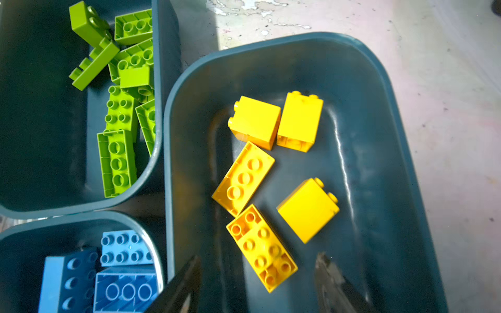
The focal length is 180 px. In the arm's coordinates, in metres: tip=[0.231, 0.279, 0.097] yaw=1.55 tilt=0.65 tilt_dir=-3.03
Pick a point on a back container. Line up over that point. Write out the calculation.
Back container: pixel (298, 41)
Where the gripper would land: (259, 237)
Error right in the image: about 0.033 m
Error up in the image: about 0.140 m
Image right, in the arm's axes = (cos(yaw), sin(yaw)) = (cos(1.55), sin(1.55)) = (0.021, 1.000)
Image up, in the arm's axes = (-sin(yaw), cos(yaw)) = (-1.000, 0.021)
Move = error right * image right + error up * image up = 0.033 * (0.021, 1.000) + 0.140 * (-1.000, 0.021) = (-0.139, 0.036) m
Target = tip + move = (0.231, 0.279) + (-0.139, 0.036) = (0.092, 0.315) m
Length of the move = sqrt((-0.139)^2 + 0.036^2) = 0.144 m
Lined up already (within 0.02 m)? 0.144 >= 0.02, so no
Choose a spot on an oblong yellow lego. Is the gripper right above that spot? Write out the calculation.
Oblong yellow lego: pixel (261, 248)
Where the gripper would land: (259, 237)
Error right in the image: about 0.002 m
Error up in the image: about -0.009 m
Image right, in the arm's axes = (cos(yaw), sin(yaw)) = (cos(1.55), sin(1.55)) = (0.021, 1.000)
Image up, in the arm's axes = (-sin(yaw), cos(yaw)) = (-1.000, 0.021)
Move = error right * image right + error up * image up = 0.002 * (0.021, 1.000) + (-0.009) * (-1.000, 0.021) = (0.009, 0.002) m
Target = tip + move = (0.231, 0.279) + (0.009, 0.002) = (0.240, 0.281) m
Length of the move = sqrt(0.009^2 + 0.002^2) = 0.009 m
Lined up (within 0.02 m)? 0.009 < 0.02, so yes
